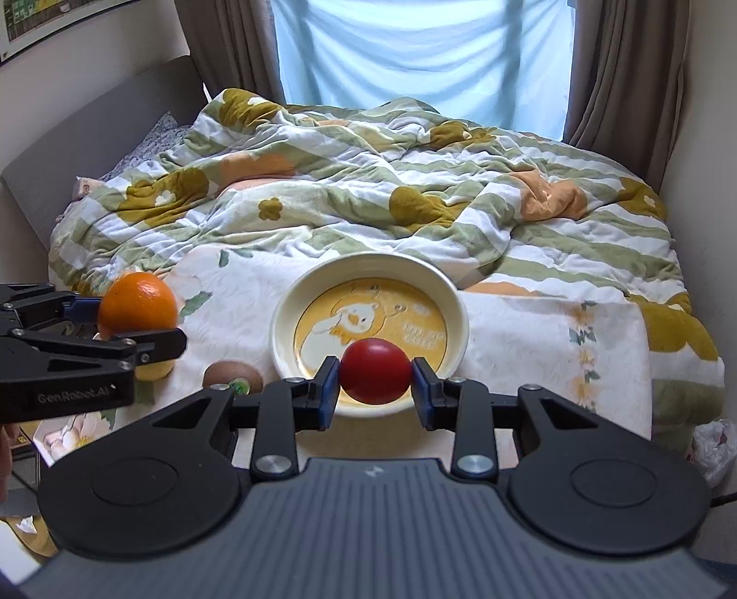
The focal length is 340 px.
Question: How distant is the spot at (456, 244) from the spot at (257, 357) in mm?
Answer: 413

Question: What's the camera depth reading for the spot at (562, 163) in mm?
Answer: 930

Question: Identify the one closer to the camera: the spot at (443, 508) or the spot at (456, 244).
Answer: spot at (443, 508)

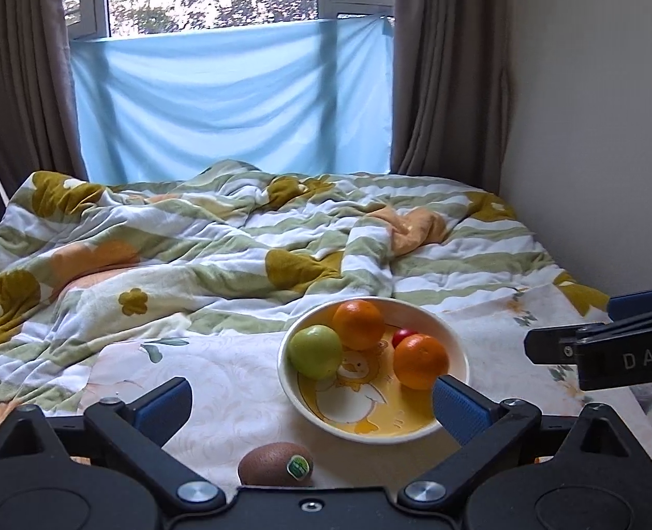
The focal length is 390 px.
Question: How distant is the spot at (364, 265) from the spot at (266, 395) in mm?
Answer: 469

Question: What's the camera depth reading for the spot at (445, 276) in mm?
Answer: 892

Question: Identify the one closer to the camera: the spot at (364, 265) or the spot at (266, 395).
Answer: spot at (266, 395)

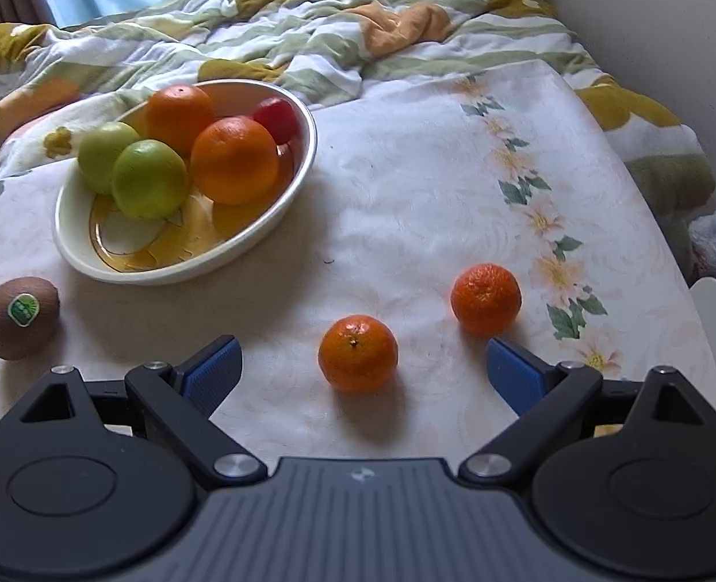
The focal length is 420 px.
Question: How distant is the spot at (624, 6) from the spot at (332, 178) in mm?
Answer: 918

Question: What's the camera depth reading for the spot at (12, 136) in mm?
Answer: 641

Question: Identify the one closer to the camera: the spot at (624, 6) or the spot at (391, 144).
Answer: spot at (391, 144)

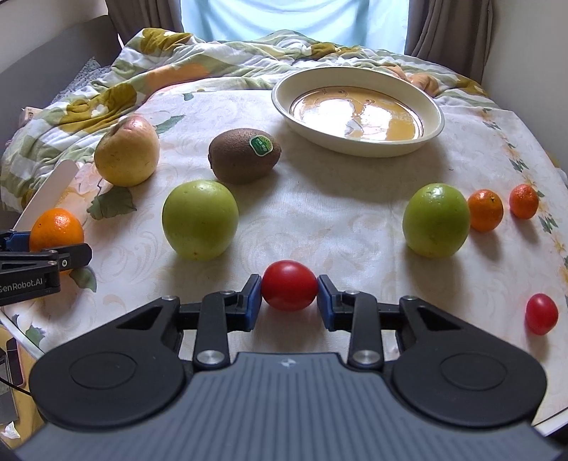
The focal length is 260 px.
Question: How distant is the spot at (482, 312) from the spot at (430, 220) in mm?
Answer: 84

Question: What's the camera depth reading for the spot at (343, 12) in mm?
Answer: 1106

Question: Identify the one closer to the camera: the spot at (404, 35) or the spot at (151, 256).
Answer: spot at (151, 256)

